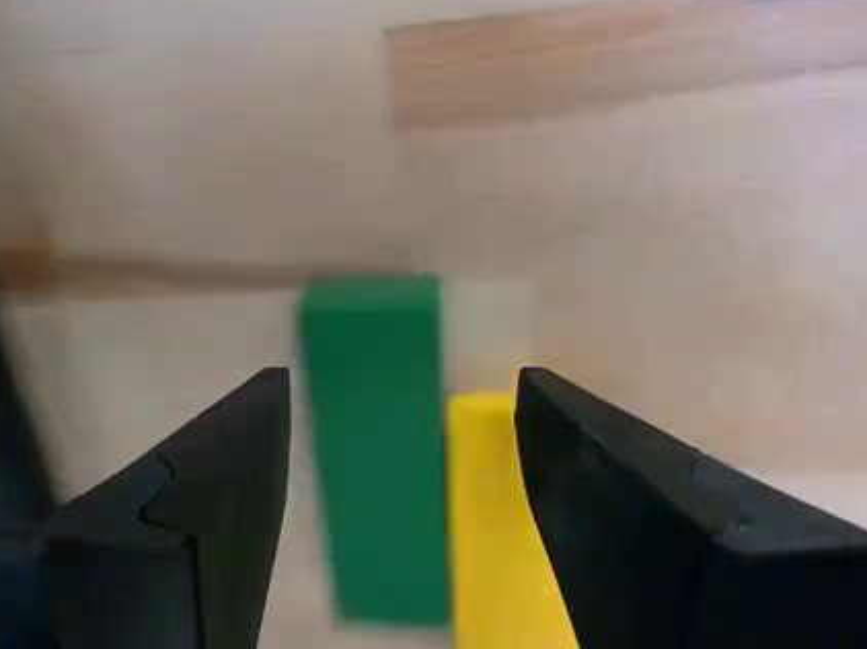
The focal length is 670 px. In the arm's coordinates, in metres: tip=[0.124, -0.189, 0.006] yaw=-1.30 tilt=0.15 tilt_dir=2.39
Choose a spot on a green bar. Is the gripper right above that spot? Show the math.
Green bar: at (377, 446)
Spot straight below the gripper: (415, 347)
Gap right in the picture ≈ -0.007 m
Gap up in the picture ≈ -0.024 m
Picture right, in the arm's axes = (cos(yaw), sin(yaw)) = (cos(-1.30), sin(-1.30)) = (0.267, -0.964)
Picture up, in the arm's axes = (-sin(yaw), cos(yaw)) = (0.964, 0.267)
Move = gap right × picture right + gap up × picture up = -0.007 × (0.267, -0.964) + (-0.024) × (0.964, 0.267) = (-0.025, 0.000) m
Target = tip + move = (0.124, -0.189) + (-0.025, 0.000) = (0.099, -0.189) m
Length of the move = √((-0.025)² + 0.000²) = 0.025 m
Lined up (within 0.02 m)? 0.025 ≥ 0.02, so no
